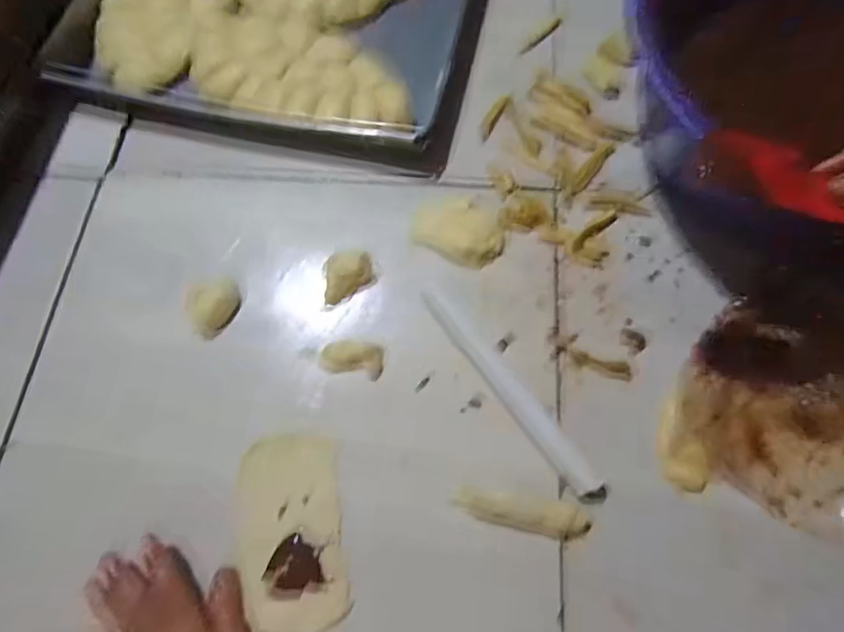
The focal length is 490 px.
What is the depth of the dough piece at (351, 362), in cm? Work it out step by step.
Endpoints: (319, 352), (384, 363)
Real size: about 6.2 cm
Size in the image = sqrt((384 - 319)^2 + (363 - 352)^2) = 66 px
Depth = focal length * real size / size in the image = 490 * 6.2 / 66 = 46.0 cm
